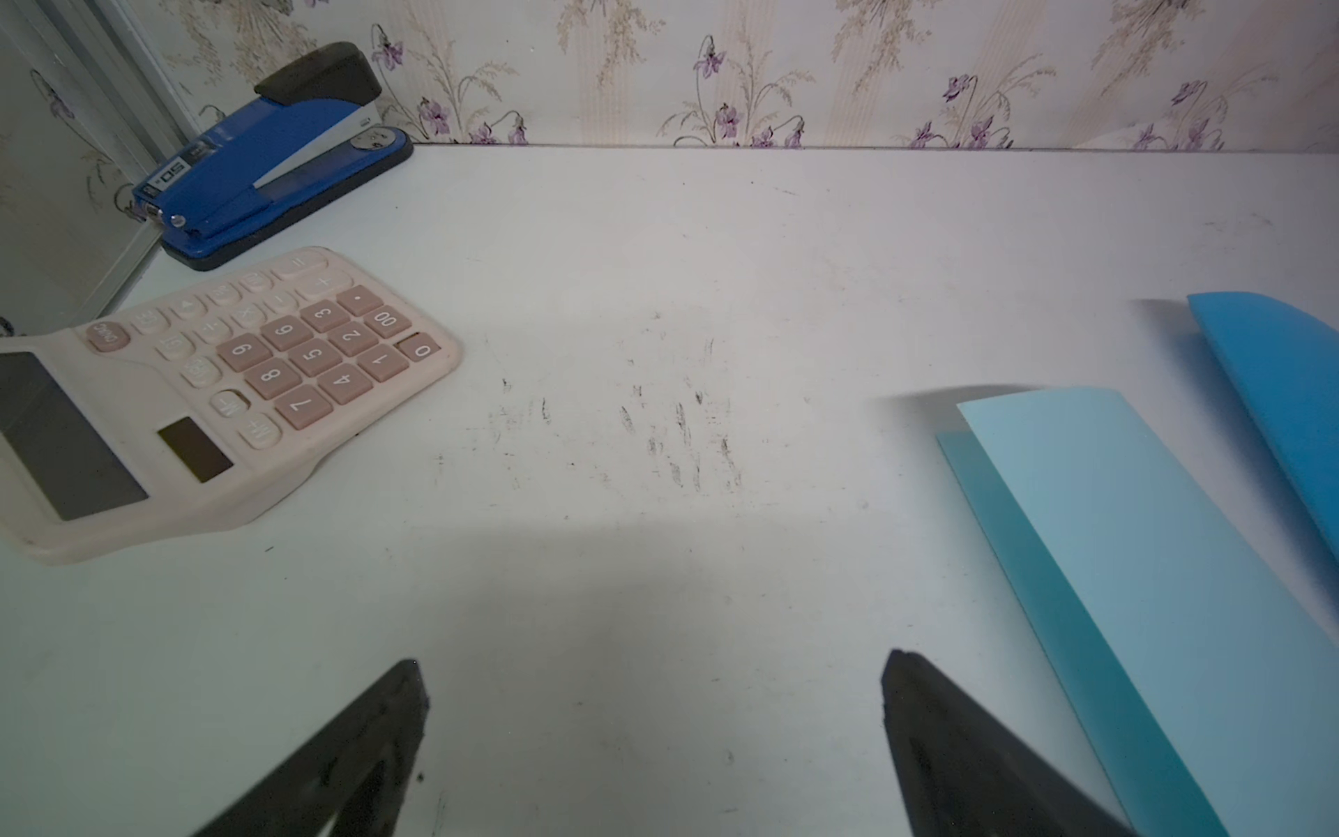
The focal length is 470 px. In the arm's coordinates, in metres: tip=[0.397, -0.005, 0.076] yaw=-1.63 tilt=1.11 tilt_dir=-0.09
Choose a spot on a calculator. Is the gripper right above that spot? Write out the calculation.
Calculator: pixel (217, 392)
Where the gripper would land: (651, 718)
Error right in the image ≈ -0.180 m
Error up in the image ≈ 0.106 m
Image right, in the arm's axes = (cos(yaw), sin(yaw)) = (cos(-1.63), sin(-1.63)) = (-0.059, -0.998)
Image up, in the arm's axes = (-sin(yaw), cos(yaw)) = (0.998, -0.059)
Move = error right × image right + error up × image up = -0.180 × (-0.059, -0.998) + 0.106 × (0.998, -0.059) = (0.116, 0.173) m
Goal = tip + move = (0.397, -0.005) + (0.116, 0.173) = (0.513, 0.168) m
Distance to move = √(0.116² + 0.173²) = 0.208 m
Lined up (within 0.02 m)? 0.208 ≥ 0.02, so no
